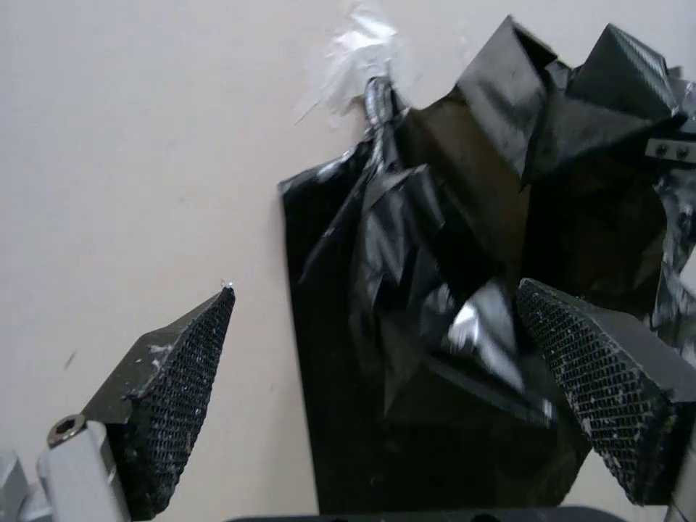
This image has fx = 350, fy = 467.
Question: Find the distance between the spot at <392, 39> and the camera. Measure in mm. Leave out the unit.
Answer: 419

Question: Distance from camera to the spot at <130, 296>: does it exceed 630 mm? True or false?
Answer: False.

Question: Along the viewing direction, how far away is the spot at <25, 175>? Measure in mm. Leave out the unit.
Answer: 316

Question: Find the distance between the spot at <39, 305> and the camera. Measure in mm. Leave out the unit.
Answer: 331

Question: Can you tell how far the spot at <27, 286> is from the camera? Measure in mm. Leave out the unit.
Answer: 327

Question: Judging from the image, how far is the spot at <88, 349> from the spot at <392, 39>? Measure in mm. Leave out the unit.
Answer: 414

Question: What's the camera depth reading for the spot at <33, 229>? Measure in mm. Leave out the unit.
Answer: 324

